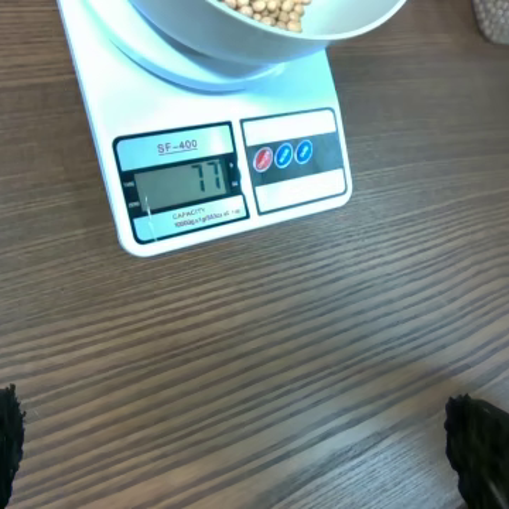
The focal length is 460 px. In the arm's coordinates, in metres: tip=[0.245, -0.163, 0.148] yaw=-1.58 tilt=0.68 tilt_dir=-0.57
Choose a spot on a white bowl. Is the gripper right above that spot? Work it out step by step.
White bowl: pixel (198, 21)
Spot straight below the gripper: (122, 348)
Gap right in the picture ≈ 0.012 m
Gap up in the picture ≈ 0.136 m
Picture right, in the arm's axes = (cos(yaw), sin(yaw)) = (cos(-1.58), sin(-1.58)) = (-0.009, -1.000)
Picture up, in the arm's axes = (-sin(yaw), cos(yaw)) = (1.000, -0.009)
Move = gap right × picture right + gap up × picture up = 0.012 × (-0.009, -1.000) + 0.136 × (1.000, -0.009) = (0.136, -0.013) m
New position = tip + move = (0.245, -0.163) + (0.136, -0.013) = (0.381, -0.176) m
Distance to move = √(0.136² + (-0.013)²) = 0.137 m
Lined up (within 0.02 m)? 0.137 ≥ 0.02, so no
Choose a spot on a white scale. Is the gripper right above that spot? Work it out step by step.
White scale: pixel (221, 136)
Spot straight below the gripper: (122, 348)
Gap right in the picture ≈ 0.046 m
Gap up in the picture ≈ 0.115 m
Picture right, in the arm's axes = (cos(yaw), sin(yaw)) = (cos(-1.58), sin(-1.58)) = (-0.009, -1.000)
Picture up, in the arm's axes = (-sin(yaw), cos(yaw)) = (1.000, -0.009)
Move = gap right × picture right + gap up × picture up = 0.046 × (-0.009, -1.000) + 0.115 × (1.000, -0.009) = (0.115, -0.047) m
New position = tip + move = (0.245, -0.163) + (0.115, -0.047) = (0.360, -0.210) m
Distance to move = √(0.115² + (-0.047)²) = 0.124 m
Lined up (within 0.02 m)? 0.124 ≥ 0.02, so no
